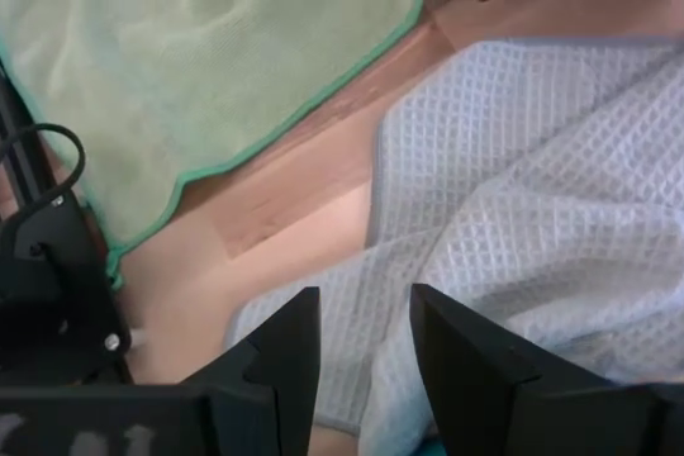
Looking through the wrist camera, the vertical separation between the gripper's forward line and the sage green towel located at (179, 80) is 5.8cm up.
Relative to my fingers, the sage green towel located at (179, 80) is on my left.
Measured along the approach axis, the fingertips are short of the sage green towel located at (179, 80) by 22.0cm.
